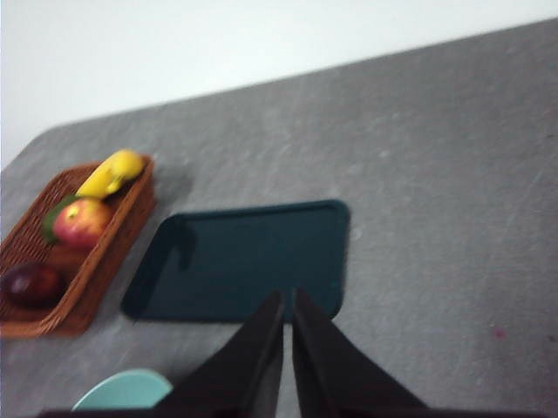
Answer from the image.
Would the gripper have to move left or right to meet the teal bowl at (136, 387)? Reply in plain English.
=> The answer is left.
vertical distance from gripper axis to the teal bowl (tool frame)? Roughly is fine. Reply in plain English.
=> Go 20 cm down.
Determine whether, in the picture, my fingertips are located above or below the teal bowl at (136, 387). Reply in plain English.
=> The fingertips appear above the teal bowl at (136, 387) in the picture.
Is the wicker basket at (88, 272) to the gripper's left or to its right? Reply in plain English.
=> I'm going with left.
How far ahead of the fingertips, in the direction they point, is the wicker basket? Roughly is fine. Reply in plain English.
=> That'd be 29 cm.
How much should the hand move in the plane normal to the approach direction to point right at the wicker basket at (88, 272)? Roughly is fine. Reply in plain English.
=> Move 22 cm left and 16 cm down.
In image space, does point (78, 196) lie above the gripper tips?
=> Yes.
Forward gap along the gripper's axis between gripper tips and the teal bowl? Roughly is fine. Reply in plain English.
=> That'd be 16 cm.
